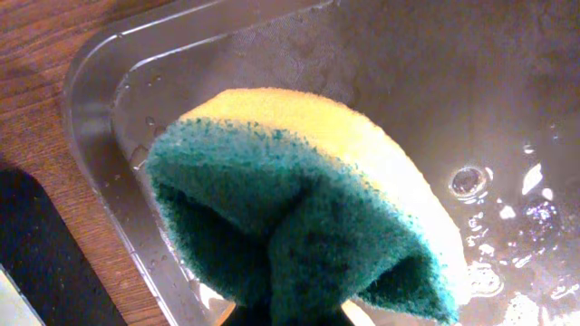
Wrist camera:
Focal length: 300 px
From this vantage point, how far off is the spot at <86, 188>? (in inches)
6.4
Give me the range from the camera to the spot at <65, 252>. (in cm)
16.6
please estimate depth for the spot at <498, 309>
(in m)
0.177
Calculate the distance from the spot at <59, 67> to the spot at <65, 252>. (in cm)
10.2
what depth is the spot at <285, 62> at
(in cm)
13.2
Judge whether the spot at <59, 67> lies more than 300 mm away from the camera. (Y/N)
N
